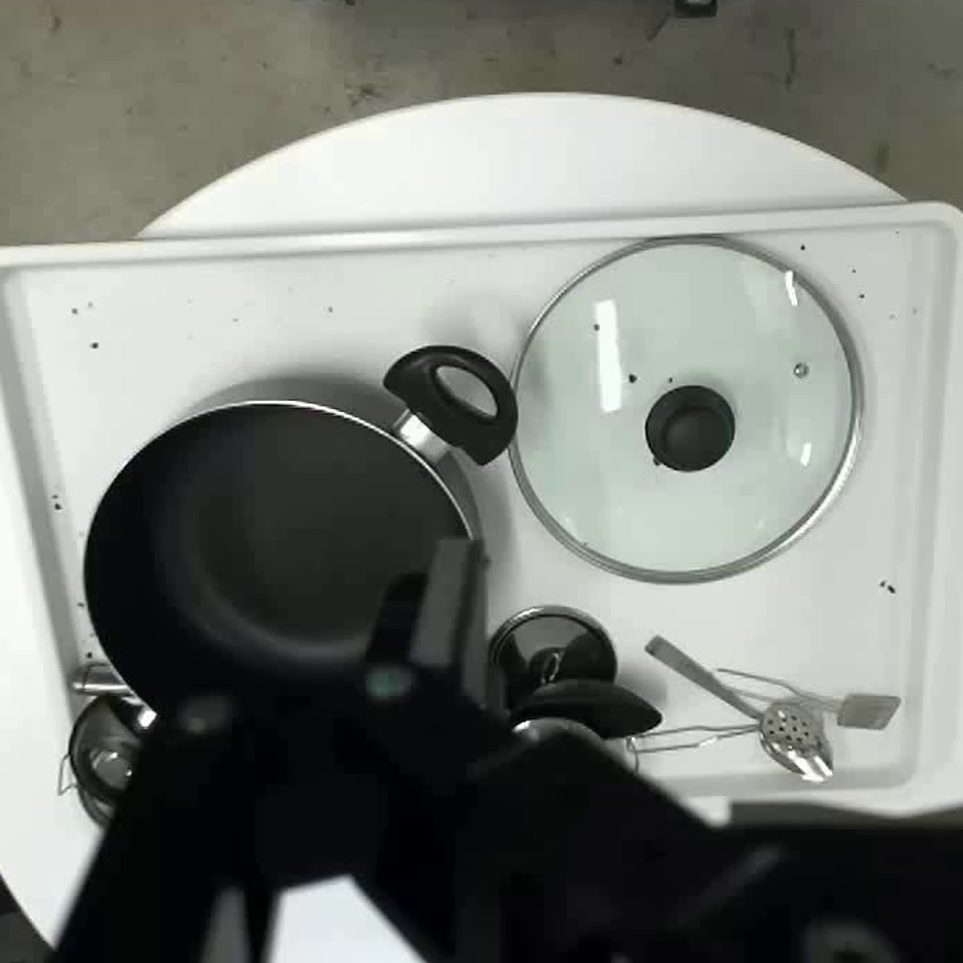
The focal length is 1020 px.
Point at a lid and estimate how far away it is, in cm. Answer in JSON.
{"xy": [636, 441], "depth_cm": 72.2}
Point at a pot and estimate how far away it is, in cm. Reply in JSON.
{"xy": [281, 533], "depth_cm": 74.1}
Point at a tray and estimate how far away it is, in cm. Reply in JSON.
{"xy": [427, 288], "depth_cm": 69.2}
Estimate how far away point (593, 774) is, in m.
0.093
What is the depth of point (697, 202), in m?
0.667
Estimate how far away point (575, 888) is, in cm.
8.3
